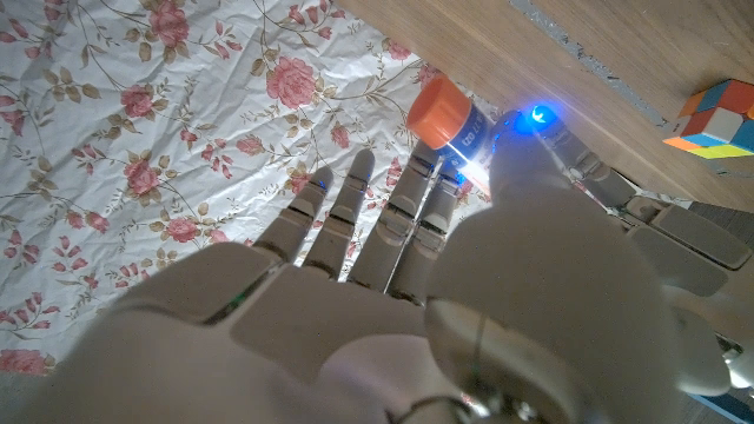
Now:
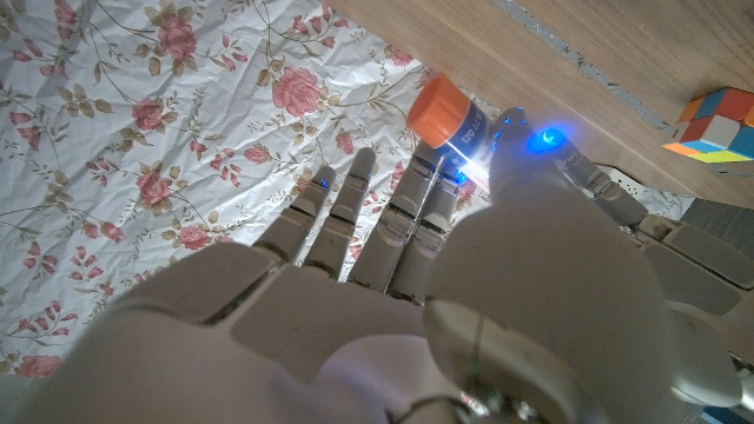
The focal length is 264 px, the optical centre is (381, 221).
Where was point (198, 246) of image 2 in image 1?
[187, 239]
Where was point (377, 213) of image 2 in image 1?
[372, 210]
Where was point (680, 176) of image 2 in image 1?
[678, 177]
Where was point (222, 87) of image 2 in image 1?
[214, 76]
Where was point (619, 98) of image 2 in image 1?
[618, 93]
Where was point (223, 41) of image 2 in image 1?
[216, 28]
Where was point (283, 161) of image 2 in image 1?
[276, 154]
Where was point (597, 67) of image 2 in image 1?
[598, 59]
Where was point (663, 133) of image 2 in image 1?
[663, 130]
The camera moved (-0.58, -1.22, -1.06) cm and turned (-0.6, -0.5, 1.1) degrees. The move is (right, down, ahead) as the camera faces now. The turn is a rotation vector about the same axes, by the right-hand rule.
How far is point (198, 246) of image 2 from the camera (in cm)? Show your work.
In image 1: (187, 239)
Lens distortion: small
Corrected for the turn = (187, 239) rotated by (0.6, 0.5, -1.1) degrees = (191, 240)
Disparity in x = 191 - 198 = -7 px, too small to triangulate
Depth ≈ 51.5 cm
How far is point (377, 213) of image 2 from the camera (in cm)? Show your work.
In image 1: (372, 210)
Lens distortion: small
Corrected for the turn = (372, 210) rotated by (0.6, 0.5, -1.1) degrees = (374, 207)
Disparity in y = 207 - 213 = -6 px, too small to triangulate
Depth ≈ 56.4 cm
